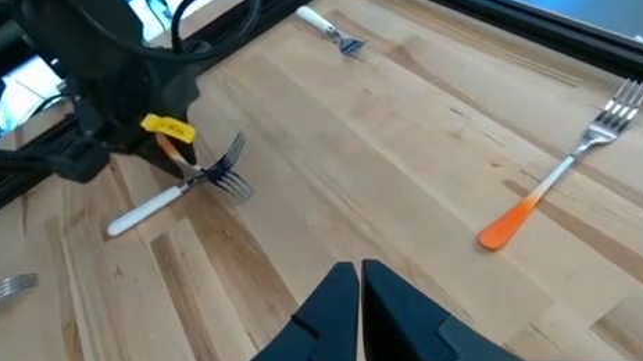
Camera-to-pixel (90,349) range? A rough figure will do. 37 cm
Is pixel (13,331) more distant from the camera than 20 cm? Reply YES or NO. YES
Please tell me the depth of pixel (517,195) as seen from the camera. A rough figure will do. 34 cm
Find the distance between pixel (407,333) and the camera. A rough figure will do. 7 cm
